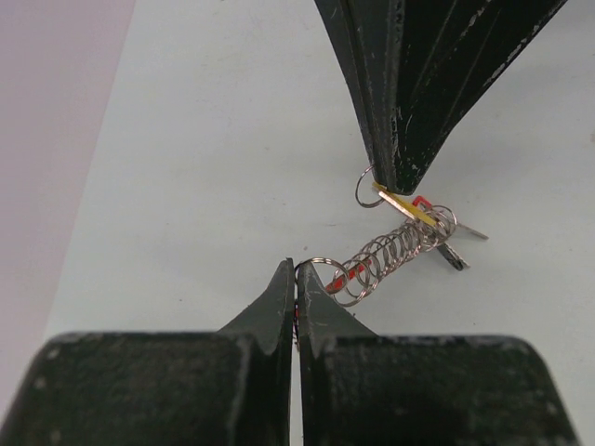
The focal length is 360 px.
Tell me if the surface at (29, 179) is nearer to the camera than 0.9 m. Reply YES or NO.
YES
Along the viewing direction, how far away is the surface at (94, 192)? Give it in meters. Digits only.
0.597
Which is the far one, the surface at (157, 180) or the surface at (389, 180)?
surface at (157, 180)
what's the real distance the surface at (354, 140) to the surface at (29, 179)
Give it in meters. Digits only.
0.505
Could you estimate how far the surface at (142, 115) is from the camera? Give it in meters. Digits only.
0.574
